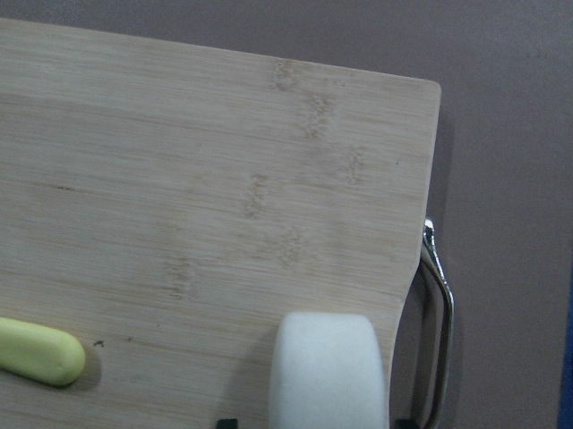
(1) How far from the camera would you say the spot at pixel (373, 329) is?
Solution: 15.5 cm
(2) Say the depth of the spot at pixel (523, 394).
Solution: 17.8 cm
(3) Could you work out the distance between the spot at pixel (248, 165) and the spot at pixel (401, 326)?
Solution: 9.7 cm
(4) Distance from the spot at pixel (373, 329) to the spot at pixel (381, 339)?
Solution: 1.8 cm
(5) Is the camera closer to the spot at pixel (381, 339) than to the spot at pixel (465, 84)?
Solution: yes
